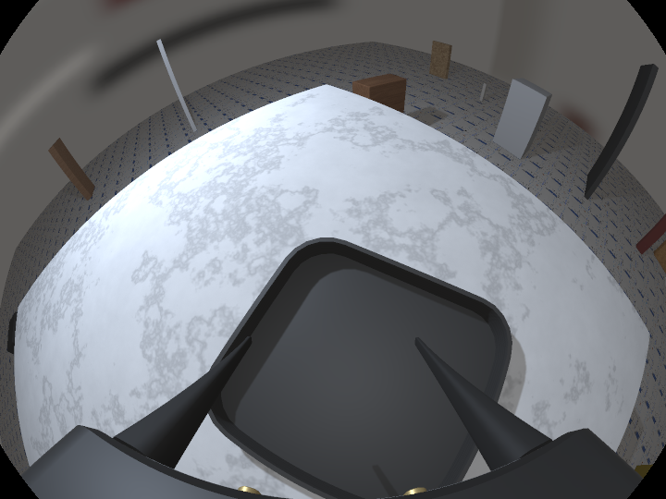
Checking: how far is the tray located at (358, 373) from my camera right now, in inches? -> 7.9 in
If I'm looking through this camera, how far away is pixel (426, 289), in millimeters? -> 235 mm
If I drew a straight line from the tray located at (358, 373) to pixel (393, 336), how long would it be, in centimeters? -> 4.9 cm
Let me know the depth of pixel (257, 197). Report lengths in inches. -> 13.4 in
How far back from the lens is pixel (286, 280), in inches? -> 10.0 in
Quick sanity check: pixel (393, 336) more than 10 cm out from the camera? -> yes
